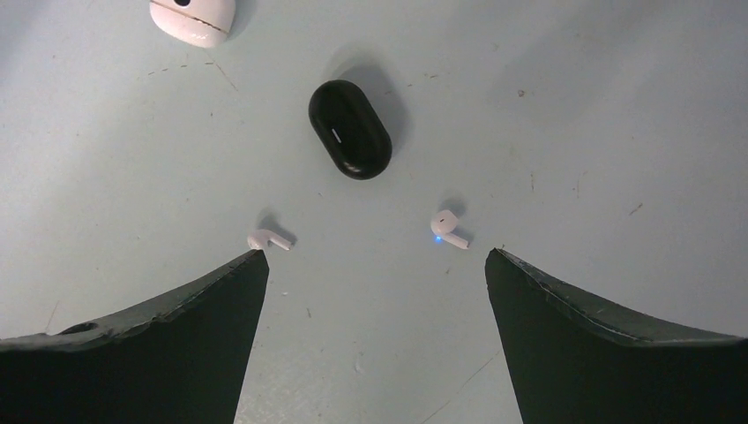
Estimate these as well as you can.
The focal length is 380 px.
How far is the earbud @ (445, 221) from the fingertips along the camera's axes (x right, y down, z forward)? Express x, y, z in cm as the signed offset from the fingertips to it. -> (4.6, -1.2, 10.5)
